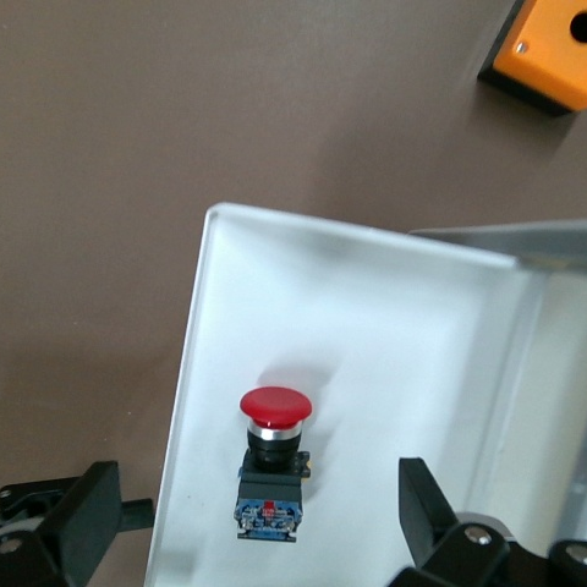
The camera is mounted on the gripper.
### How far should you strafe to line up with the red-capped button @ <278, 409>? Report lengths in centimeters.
Right 0.5 cm.

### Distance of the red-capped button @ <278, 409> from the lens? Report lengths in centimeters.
24.1 cm.

